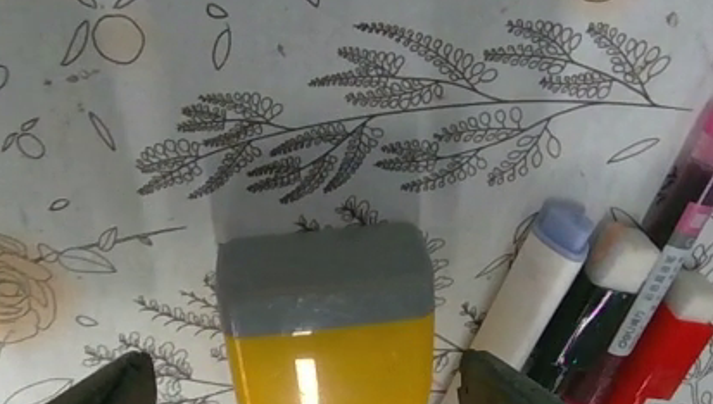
So how far is the spot at pixel [701, 59] from the spot at pixel [54, 218], in centimeters? No need to be exact. 13cm
Distance of the spot at pixel [254, 297] from the lens, in centimeters? No need to be exact. 15cm
Determine whether the spot at pixel [429, 92] is located at a distance greater than 30cm from the camera. no
Need to know if the spot at pixel [54, 218] is further from the camera than the spot at pixel [539, 358]. no
